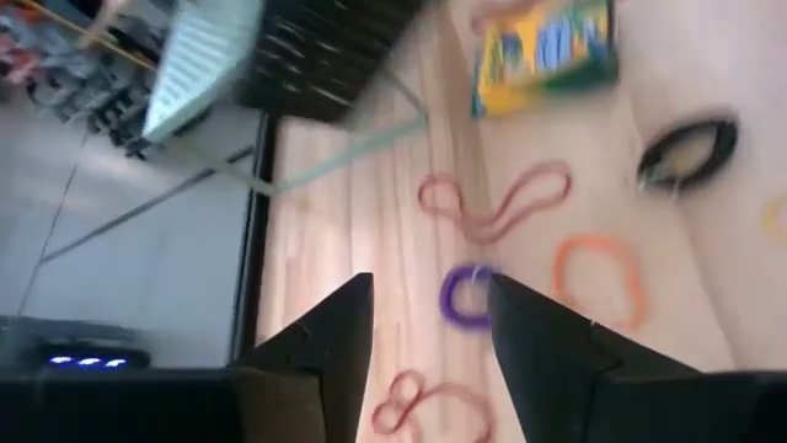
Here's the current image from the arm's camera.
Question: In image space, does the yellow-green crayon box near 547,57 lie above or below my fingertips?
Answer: Above.

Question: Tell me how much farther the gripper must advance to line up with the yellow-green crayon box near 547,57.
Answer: 22.7 centimeters.

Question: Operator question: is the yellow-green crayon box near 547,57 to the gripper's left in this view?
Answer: No.

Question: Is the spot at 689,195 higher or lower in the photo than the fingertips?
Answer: Higher.

